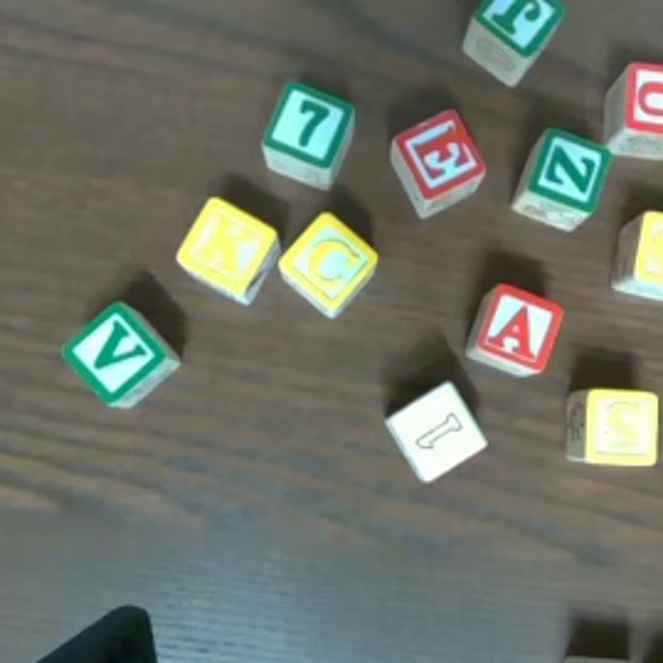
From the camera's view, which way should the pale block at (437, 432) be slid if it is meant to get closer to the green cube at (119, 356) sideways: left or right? Left
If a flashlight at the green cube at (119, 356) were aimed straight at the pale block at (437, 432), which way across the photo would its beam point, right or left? Right
